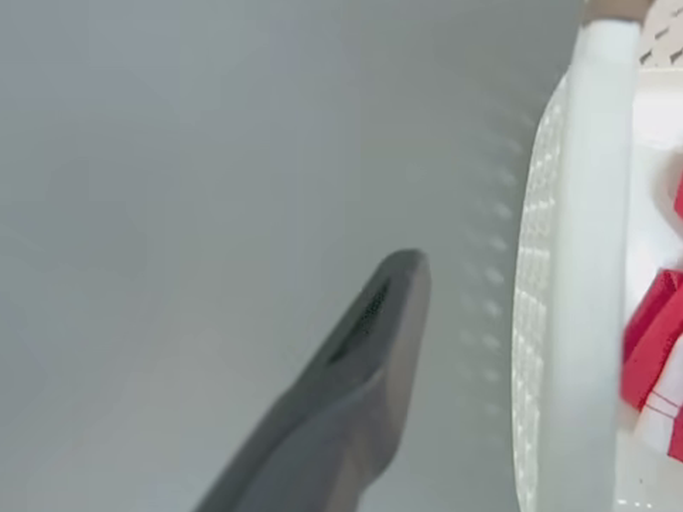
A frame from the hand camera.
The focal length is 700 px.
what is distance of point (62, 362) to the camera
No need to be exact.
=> approx. 0.24 metres
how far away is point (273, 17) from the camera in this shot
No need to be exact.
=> approx. 0.23 metres
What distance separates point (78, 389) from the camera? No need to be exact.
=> approx. 0.24 metres
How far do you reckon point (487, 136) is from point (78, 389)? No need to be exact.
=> approx. 0.15 metres
